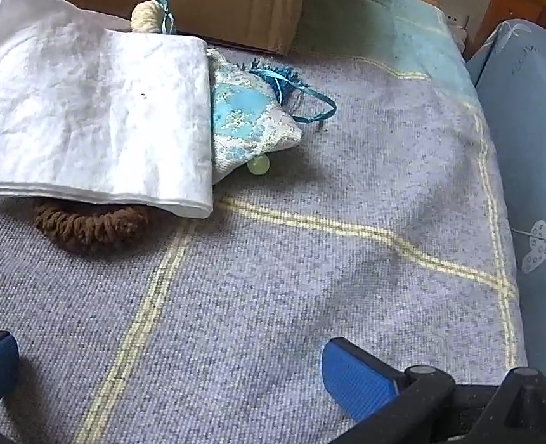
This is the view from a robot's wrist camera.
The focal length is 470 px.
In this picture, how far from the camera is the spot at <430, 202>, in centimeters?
around 22.0 cm
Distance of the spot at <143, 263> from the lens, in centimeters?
around 17.1 cm
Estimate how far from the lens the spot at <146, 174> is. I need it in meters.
around 0.173 m
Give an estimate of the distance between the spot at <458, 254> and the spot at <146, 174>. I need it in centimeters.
around 14.4 cm
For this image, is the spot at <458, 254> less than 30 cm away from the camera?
yes
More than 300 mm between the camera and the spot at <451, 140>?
no
